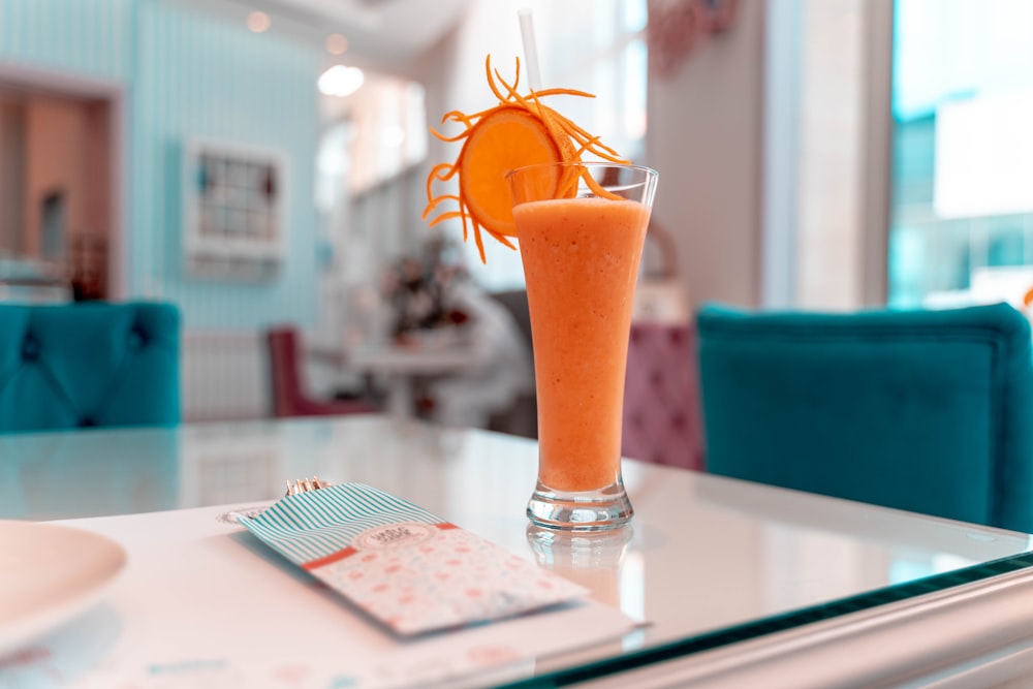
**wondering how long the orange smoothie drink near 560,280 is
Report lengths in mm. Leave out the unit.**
262

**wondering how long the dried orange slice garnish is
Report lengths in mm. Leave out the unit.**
116

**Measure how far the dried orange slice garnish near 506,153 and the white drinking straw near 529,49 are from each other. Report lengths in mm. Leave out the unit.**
125

